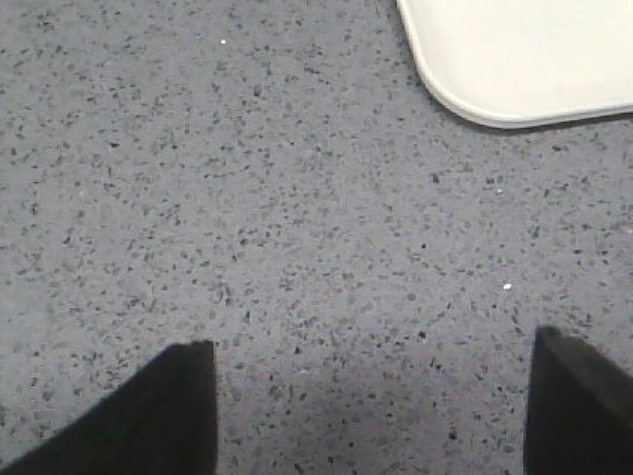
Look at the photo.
Query: Of the two, pixel (50, 447) and pixel (319, 53), which one is farther back?
Result: Looks like pixel (319, 53).
Query: 53 centimeters: is pixel (142, 17) farther than that from the camera?
Result: No.
Query: Looking at this photo, what's the depth of pixel (311, 83) in cm?
Result: Roughly 28 centimeters from the viewpoint.
Query: Need depth of pixel (57, 107) from the camera. Report lengths in cm.
Result: 27 centimeters from the camera.
